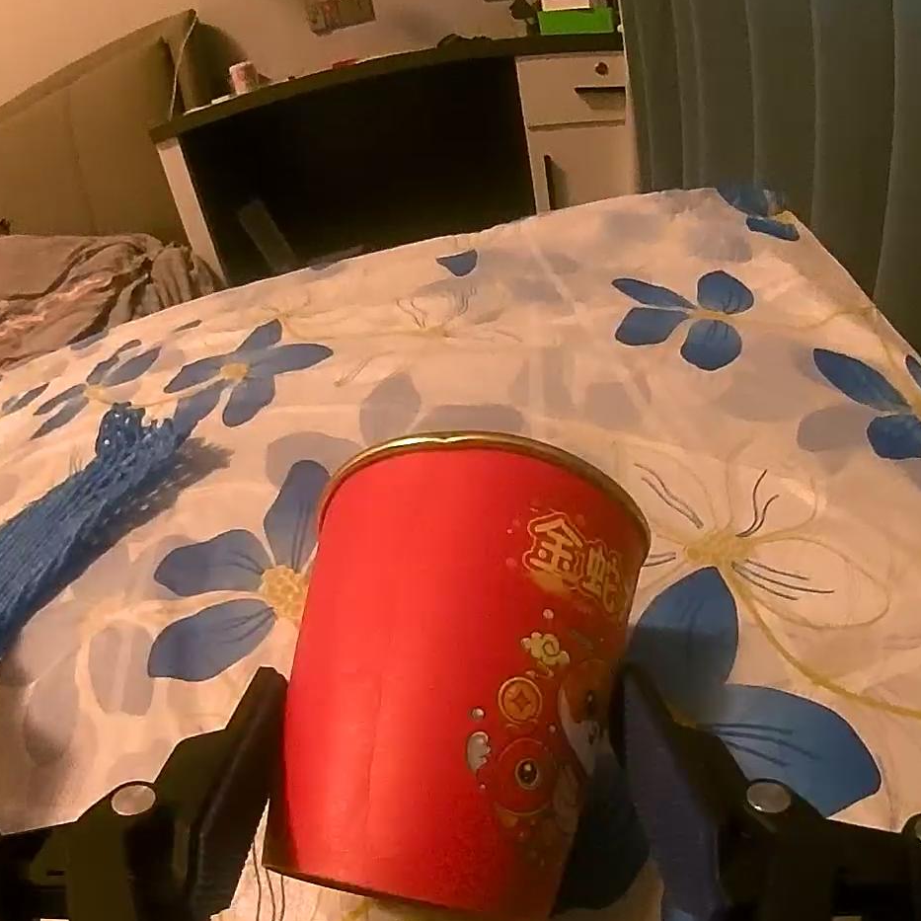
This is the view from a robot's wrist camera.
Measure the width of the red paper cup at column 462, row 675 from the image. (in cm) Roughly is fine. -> 6
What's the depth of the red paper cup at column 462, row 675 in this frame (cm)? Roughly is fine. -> 9
